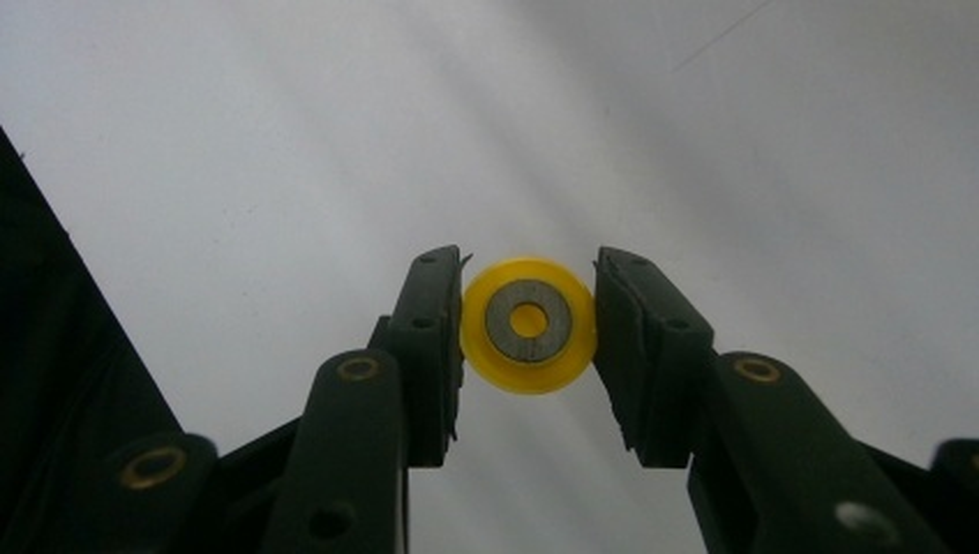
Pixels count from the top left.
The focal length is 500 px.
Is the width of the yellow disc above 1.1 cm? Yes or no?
Yes
